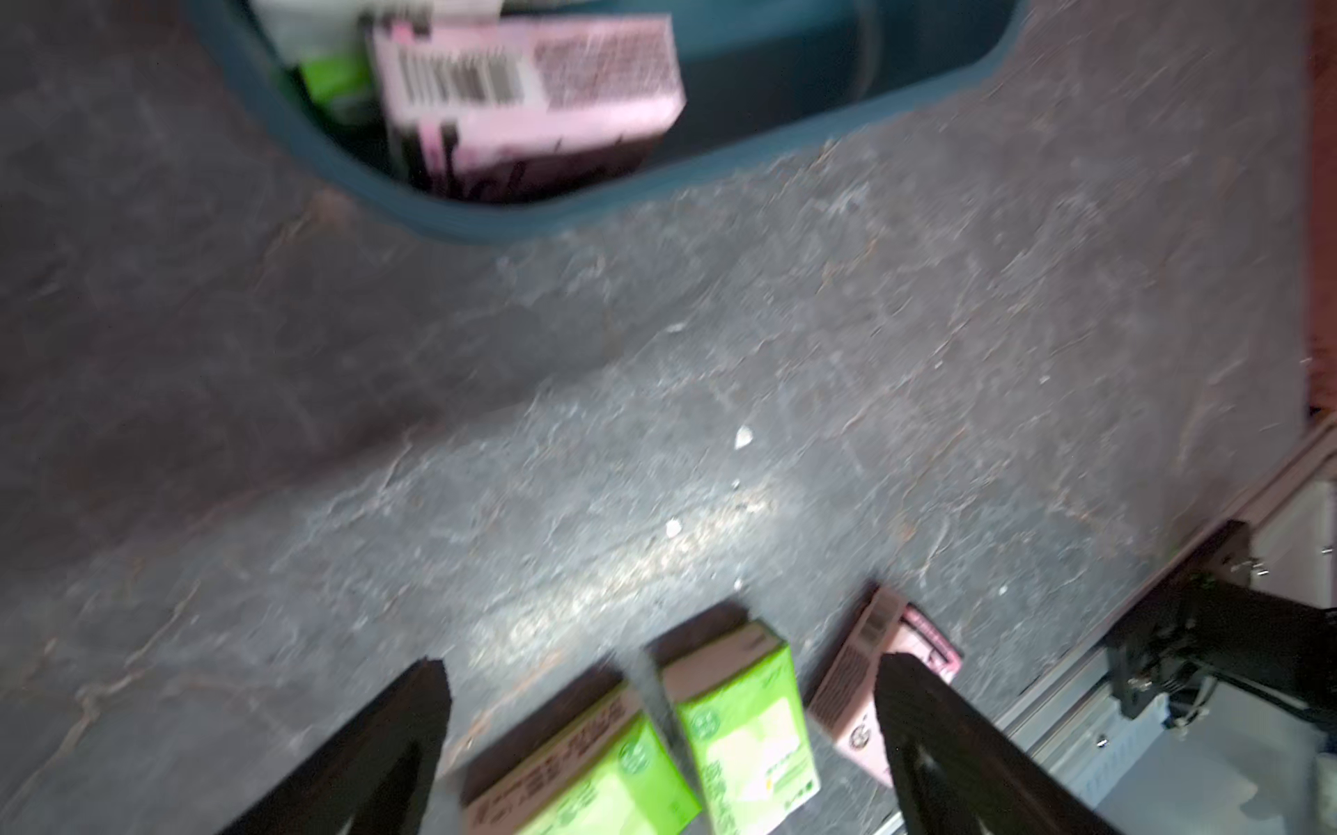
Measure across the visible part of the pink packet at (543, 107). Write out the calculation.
True span: about 7.4 cm
Edge pixels: (383, 111), (684, 105)
Apparent span = sqrt((684 - 383)^2 + (111 - 105)^2) = 301 px
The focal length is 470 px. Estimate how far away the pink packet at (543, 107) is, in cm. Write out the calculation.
Distance from the camera = focal length * true span / apparent span = 470 * 7.4 / 301 = 11.6 cm
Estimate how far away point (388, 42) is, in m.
0.10
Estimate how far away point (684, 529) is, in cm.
20.3
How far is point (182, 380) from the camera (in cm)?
13.5
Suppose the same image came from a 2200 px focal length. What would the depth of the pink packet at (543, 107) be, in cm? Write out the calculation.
Distance from the camera = focal length * true span / apparent span = 2200 * 7.4 / 301 = 54.1 cm
